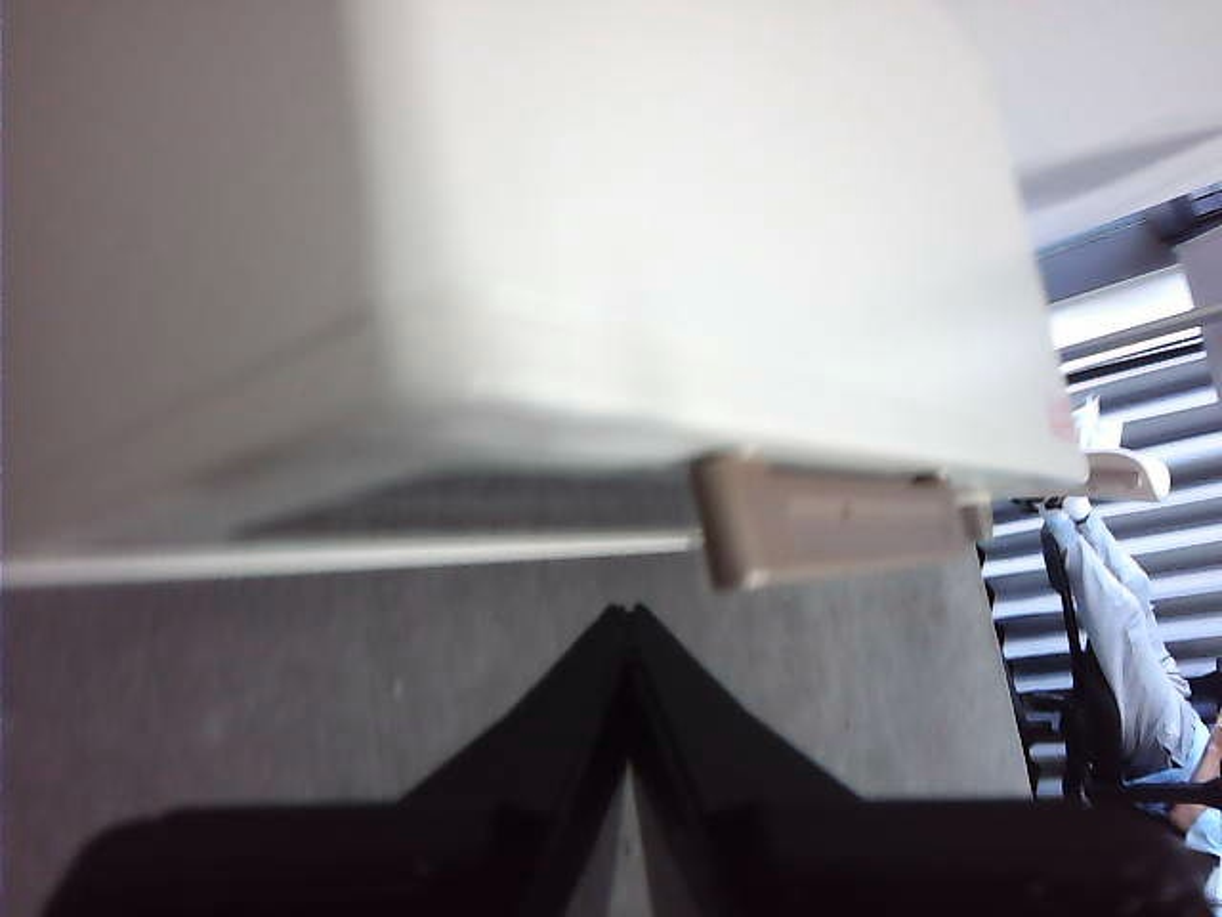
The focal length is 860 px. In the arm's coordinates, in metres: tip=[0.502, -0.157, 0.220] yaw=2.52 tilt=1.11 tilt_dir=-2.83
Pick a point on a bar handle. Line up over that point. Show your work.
Bar handle: pixel (831, 533)
Spot straight below the gripper: (85, 772)
Offset right in the image ≈ 0.073 m
Offset up in the image ≈ 0.042 m
Image right, in the arm's axes = (cos(yaw), sin(yaw)) = (cos(2.52), sin(2.52)) = (-0.813, 0.582)
Image up, in the arm's axes = (-sin(yaw), cos(yaw)) = (-0.582, -0.813)
Move = offset right · image right + offset up · image up = 0.073 · (-0.813, 0.582) + 0.042 · (-0.582, -0.813) = (-0.084, 0.008) m
Goal = tip + move = (0.502, -0.157) + (-0.084, 0.008) = (0.418, -0.149) m
Distance to move = √((-0.084)² + 0.008²) = 0.084 m
Lined up to begin with (within 0.02 m)? 0.084 ≥ 0.02, so no
